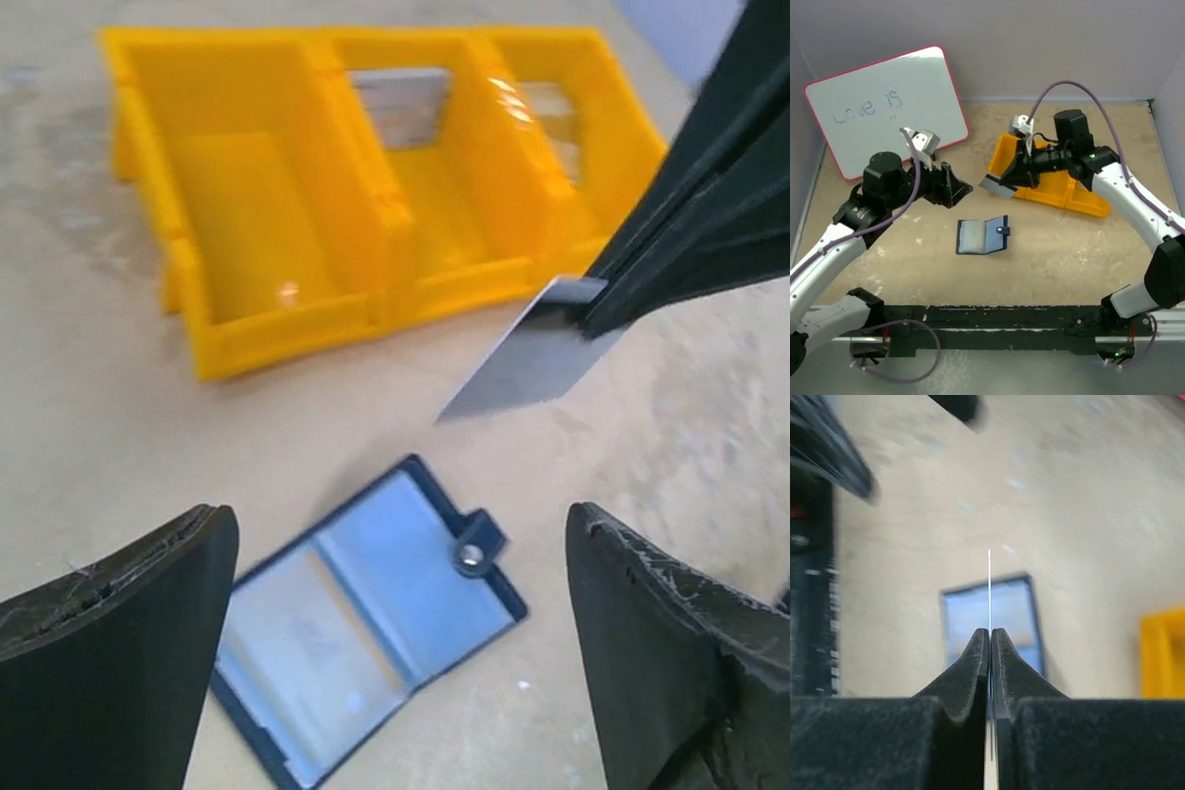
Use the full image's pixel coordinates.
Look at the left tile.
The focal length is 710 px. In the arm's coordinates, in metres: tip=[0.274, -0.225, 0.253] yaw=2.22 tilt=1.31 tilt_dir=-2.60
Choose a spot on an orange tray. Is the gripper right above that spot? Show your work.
Orange tray: pixel (272, 338)
Going straight down, the gripper lands at: (234, 651)
Offset right in the picture ~ -0.006 m, ignoring height (the point only appears right of the landing spot because of the viewpoint)
Offset up in the picture ~ 0.154 m
Picture right, in the arm's axes = (cos(yaw), sin(yaw)) = (cos(2.22), sin(2.22)) = (-0.605, 0.797)
Picture up, in the arm's axes = (-sin(yaw), cos(yaw)) = (-0.797, -0.605)
Move = offset right * picture right + offset up * picture up = -0.006 * (-0.605, 0.797) + 0.154 * (-0.797, -0.605) = (-0.119, -0.098) m
Goal = tip + move = (0.274, -0.225) + (-0.119, -0.098) = (0.155, -0.323) m
Distance to move = sqrt((-0.119)**2 + (-0.098)**2) = 0.154 m
Lined up (within 0.02 m)? 0.154 >= 0.02, so no
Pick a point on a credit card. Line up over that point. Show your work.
Credit card: pixel (526, 349)
Going straight down, the gripper lands at: (234, 651)
Offset right in the picture ~ 0.044 m
Offset up in the picture ~ 0.062 m
Picture right, in the arm's axes = (cos(yaw), sin(yaw)) = (cos(2.22), sin(2.22)) = (-0.605, 0.797)
Picture up, in the arm's axes = (-sin(yaw), cos(yaw)) = (-0.797, -0.605)
Move = offset right * picture right + offset up * picture up = 0.044 * (-0.605, 0.797) + 0.062 * (-0.797, -0.605) = (-0.076, -0.002) m
Goal = tip + move = (0.274, -0.225) + (-0.076, -0.002) = (0.198, -0.227) m
Distance to move = sqrt((-0.076)**2 + (-0.002)**2) = 0.076 m
Lined up to begin with (within 0.02 m)? 0.076 >= 0.02, so no
